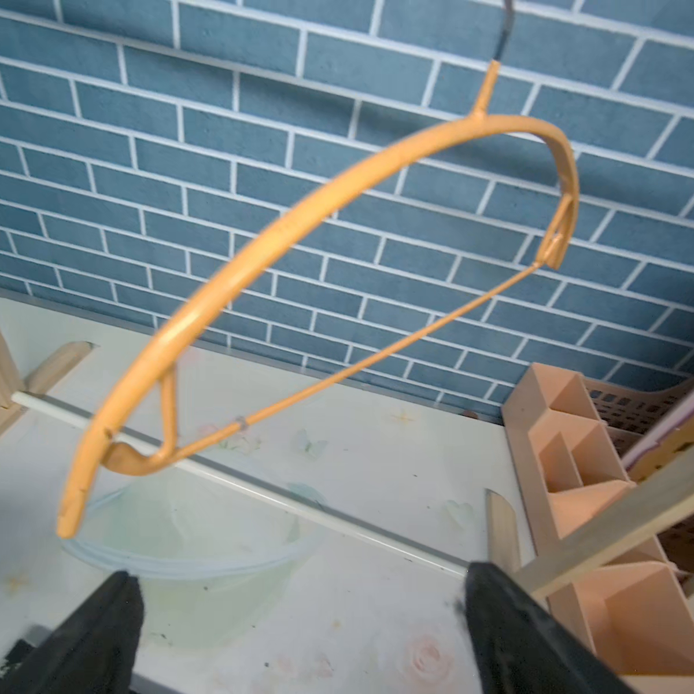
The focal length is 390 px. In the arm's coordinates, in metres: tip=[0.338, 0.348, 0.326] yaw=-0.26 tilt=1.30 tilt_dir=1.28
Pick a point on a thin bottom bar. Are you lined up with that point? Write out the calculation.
Thin bottom bar: pixel (216, 475)
Spot straight below the gripper: below the image
Error right in the image ≈ -0.057 m
Error up in the image ≈ 0.222 m
Image right, in the arm's axes = (cos(yaw), sin(yaw)) = (cos(-0.26), sin(-0.26)) = (0.966, -0.257)
Image up, in the arm's axes = (-sin(yaw), cos(yaw)) = (0.257, 0.966)
Move = error right × image right + error up × image up = -0.057 × (0.966, -0.257) + 0.222 × (0.257, 0.966) = (0.002, 0.229) m
Target = tip + move = (0.338, 0.348) + (0.002, 0.229) = (0.340, 0.577) m
Distance to move = √(0.002² + 0.229²) = 0.229 m
Lined up (within 0.02 m)? 0.229 ≥ 0.02, so no
